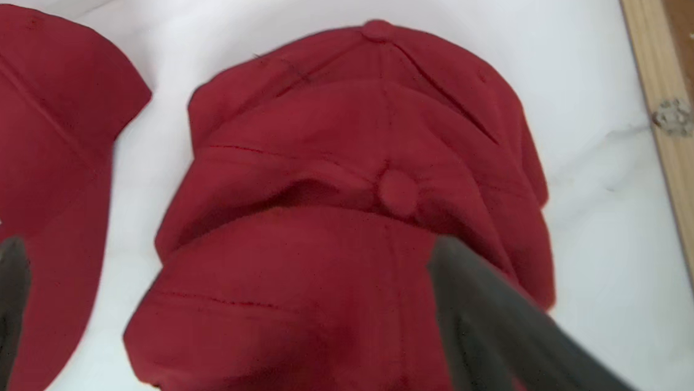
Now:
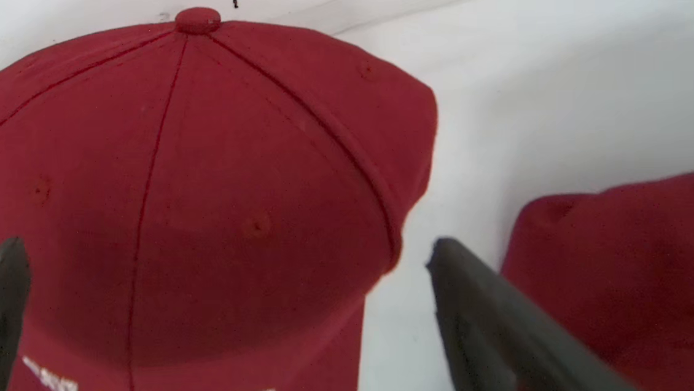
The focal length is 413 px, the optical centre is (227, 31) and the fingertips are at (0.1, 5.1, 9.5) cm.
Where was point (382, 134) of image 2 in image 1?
[33, 61]
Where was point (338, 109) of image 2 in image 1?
[3, 49]
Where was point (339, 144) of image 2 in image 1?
out of view
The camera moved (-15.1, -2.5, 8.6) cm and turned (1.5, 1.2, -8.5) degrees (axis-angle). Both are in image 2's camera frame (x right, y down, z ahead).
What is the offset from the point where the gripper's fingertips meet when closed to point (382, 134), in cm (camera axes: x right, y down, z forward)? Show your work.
In image 1: (33, 61)
Lens distortion: small
Without the rotation = (33, 61) rotated by (-1.5, -1.2, 8.5) degrees = (19, 42)
Disparity in x = 19 − 382 = -363 px
Pixels from centre = 19 − 227 = -208 px
Depth = (focal length × move right − pixels from centre × move ahead) ÷ disparity = (413 × (-15.1) − (-208) × 8.6) ÷ (-363) = (-6236.3 − (-1788.8)) ÷ (-363) = -4447.5 ÷ (-363) = 12.3 cm
Right of the camera ≈ 4.6 cm
Down from the camera ≈ 2.9 cm
Offset = (right, down, depth) − fingertips = (4.6, 2.9, 12.3) − (0.1, 5.1, 9.5) = (4.5, -2.2, 2.8) cm
Would closing now pinch that exact spot? no
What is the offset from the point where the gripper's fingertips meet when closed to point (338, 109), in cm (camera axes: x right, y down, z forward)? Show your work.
In image 1: (3, 49)
Lens distortion: small
Without the rotation = (3, 49) rotated by (-1.5, -1.2, 8.5) degrees = (-9, 26)
Disparity in x = -9 − 338 = -347 px
Pixels from centre = -9 − 227 = -236 px
Depth = (focal length × move right − pixels from centre × move ahead) ÷ disparity = (413 × (-15.1) − (-236) × 8.6) ÷ (-347) = (-6236.3 − (-2029.6)) ÷ (-347) = -4206.7 ÷ (-347) = 12.1 cm
Right of the camera ≈ 3.3 cm
Down from the camera ≈ 2.1 cm
Offset = (right, down, depth) − fingertips = (3.3, 2.1, 12.1) − (0.1, 5.1, 9.5) = (3.2, -3.0, 2.6) cm
Would closing now pinch that exact spot? no
